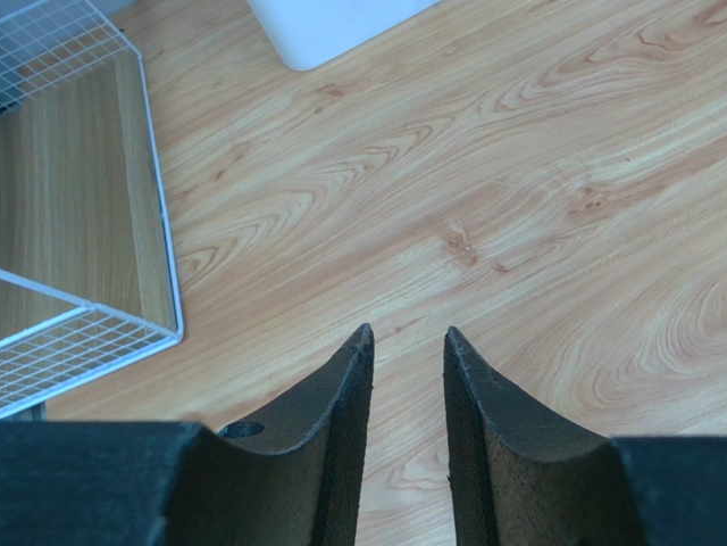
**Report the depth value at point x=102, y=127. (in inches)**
18.0

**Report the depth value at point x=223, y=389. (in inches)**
13.3

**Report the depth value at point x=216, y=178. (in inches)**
16.2

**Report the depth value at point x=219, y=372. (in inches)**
13.6

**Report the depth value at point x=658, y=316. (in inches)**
10.5

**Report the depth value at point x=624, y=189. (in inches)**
11.9

